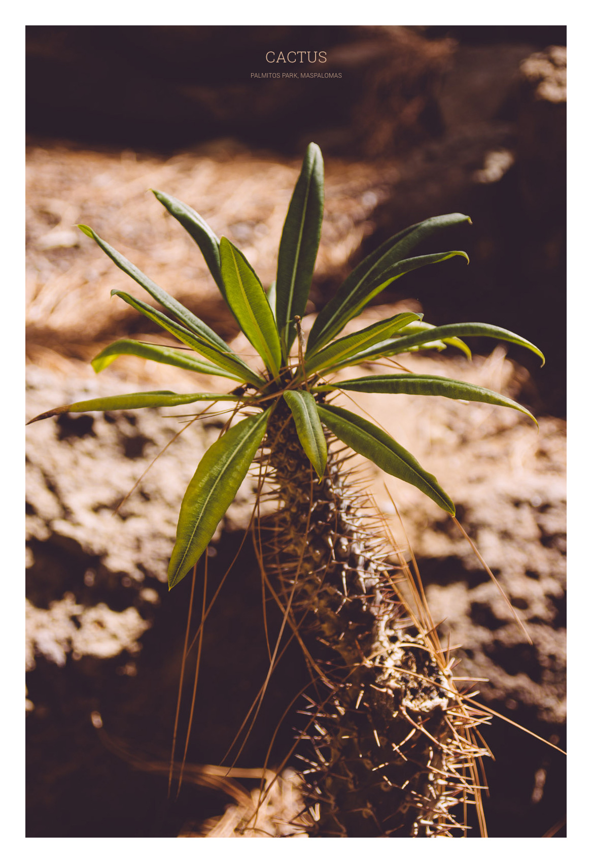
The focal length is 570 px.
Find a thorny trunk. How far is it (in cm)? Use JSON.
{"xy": [358, 662], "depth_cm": 39.8}
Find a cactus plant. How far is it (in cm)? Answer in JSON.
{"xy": [320, 511], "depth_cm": 37.5}
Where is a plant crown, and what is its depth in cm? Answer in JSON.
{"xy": [279, 361], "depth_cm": 36.3}
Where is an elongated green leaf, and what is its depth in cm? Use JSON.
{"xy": [424, 388], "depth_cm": 32.6}
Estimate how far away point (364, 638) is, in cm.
39.4
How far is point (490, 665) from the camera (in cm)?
52.0
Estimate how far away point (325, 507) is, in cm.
37.5
